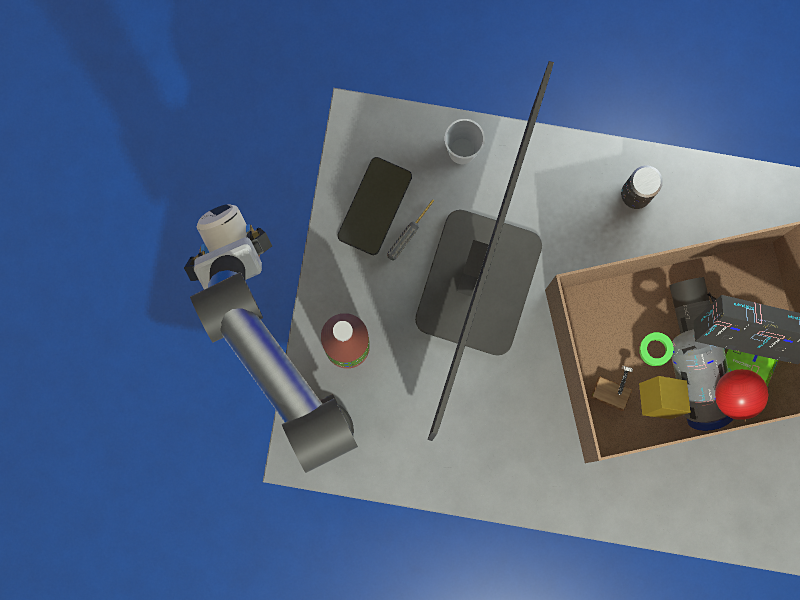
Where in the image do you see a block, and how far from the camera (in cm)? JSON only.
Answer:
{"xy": [609, 394], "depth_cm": 317.2}

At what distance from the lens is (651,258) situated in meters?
3.041

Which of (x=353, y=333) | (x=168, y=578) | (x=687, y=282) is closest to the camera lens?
(x=353, y=333)

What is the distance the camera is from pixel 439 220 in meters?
3.236

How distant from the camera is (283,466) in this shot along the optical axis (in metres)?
3.191

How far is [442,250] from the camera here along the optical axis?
10.565 ft

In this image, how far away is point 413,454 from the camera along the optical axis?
319.4 centimetres

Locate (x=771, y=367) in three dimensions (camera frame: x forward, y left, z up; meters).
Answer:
(3.125, -0.610, -0.111)

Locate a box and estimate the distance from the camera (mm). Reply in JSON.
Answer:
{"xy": [750, 329], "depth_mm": 2954}

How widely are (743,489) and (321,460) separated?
2.948 feet

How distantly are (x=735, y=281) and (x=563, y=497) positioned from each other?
468 millimetres

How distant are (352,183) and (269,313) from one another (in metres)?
0.723

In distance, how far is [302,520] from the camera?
3859 mm

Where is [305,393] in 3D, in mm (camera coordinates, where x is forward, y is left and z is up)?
(2645, 131, -130)

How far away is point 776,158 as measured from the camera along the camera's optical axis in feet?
12.927

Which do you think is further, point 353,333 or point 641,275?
point 641,275

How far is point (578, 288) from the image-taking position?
10.569 ft

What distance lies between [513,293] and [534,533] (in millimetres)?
811
